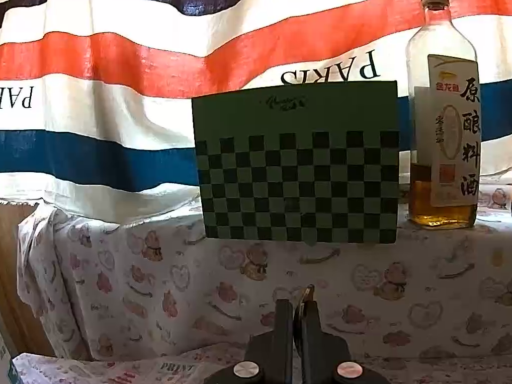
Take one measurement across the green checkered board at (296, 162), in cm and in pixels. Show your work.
Real size ≈ 13.0 cm
Opposite edges: (296, 84), (296, 241)
Size in the image = 241 − 84 = 157 px
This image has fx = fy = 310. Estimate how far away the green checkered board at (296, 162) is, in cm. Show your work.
Depth = focal length × real size ÷ size in the image = 310 × 13.0 ÷ 157 = 25.7 cm
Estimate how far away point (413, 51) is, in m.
0.237
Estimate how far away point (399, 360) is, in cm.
29.8
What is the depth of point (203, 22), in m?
0.318
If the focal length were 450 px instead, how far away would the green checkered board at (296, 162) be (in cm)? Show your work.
Depth = focal length × real size ÷ size in the image = 450 × 13.0 ÷ 157 = 37.3 cm
